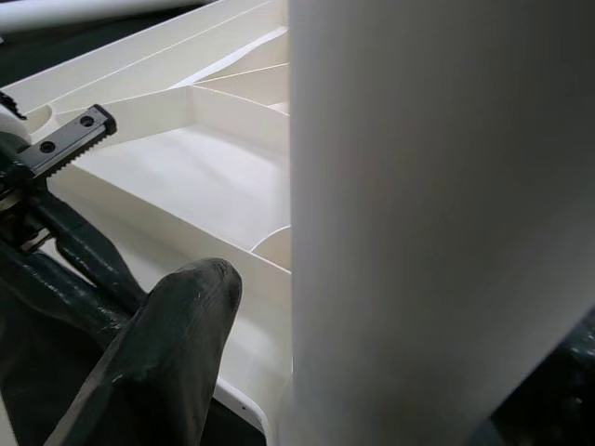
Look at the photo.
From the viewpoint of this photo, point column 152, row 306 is 7.2 centimetres away.
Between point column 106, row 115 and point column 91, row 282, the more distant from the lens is point column 106, row 115.
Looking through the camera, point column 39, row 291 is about 14.2 centimetres away.
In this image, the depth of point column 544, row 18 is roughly 5.0 centimetres.
